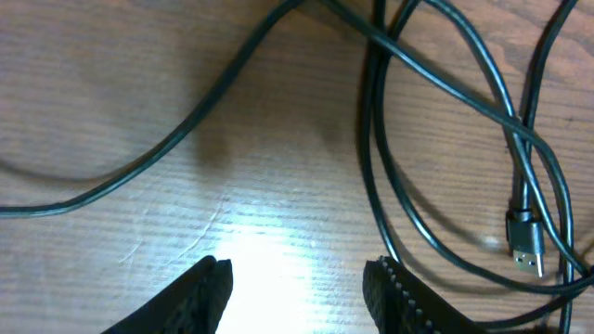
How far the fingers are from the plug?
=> 130 mm
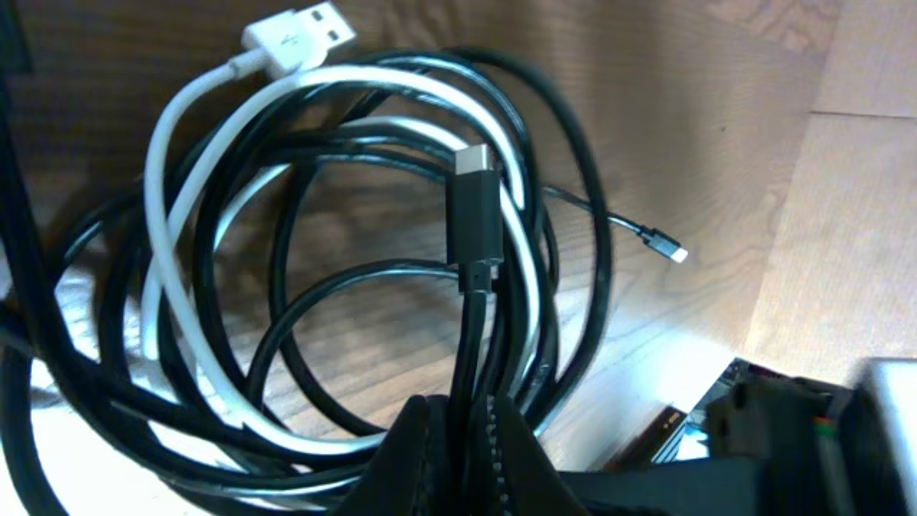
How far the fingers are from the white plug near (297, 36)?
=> 100 mm
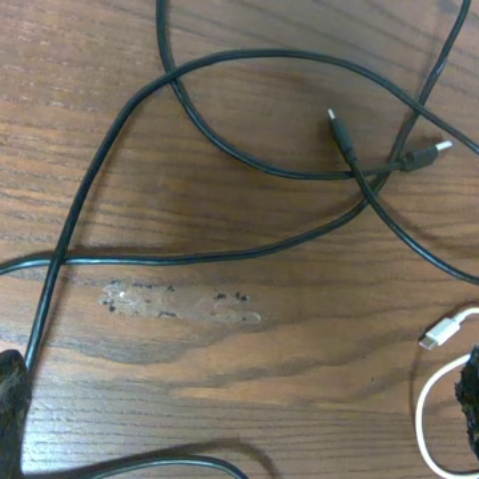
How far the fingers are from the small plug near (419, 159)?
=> 211 mm
